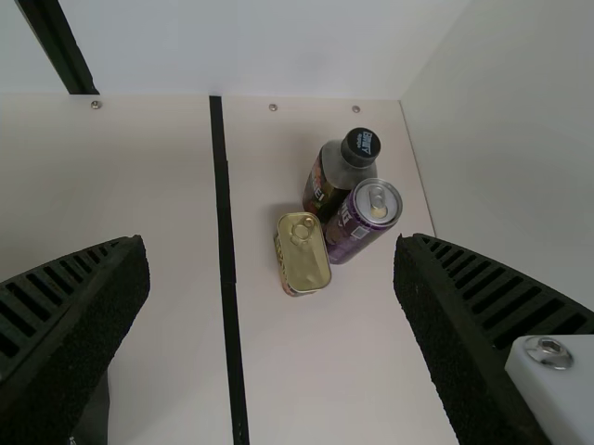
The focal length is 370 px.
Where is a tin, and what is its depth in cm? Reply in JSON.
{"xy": [303, 255], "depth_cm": 44.8}
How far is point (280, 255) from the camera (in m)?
0.45
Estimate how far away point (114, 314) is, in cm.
9.2
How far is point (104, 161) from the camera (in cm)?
48.9
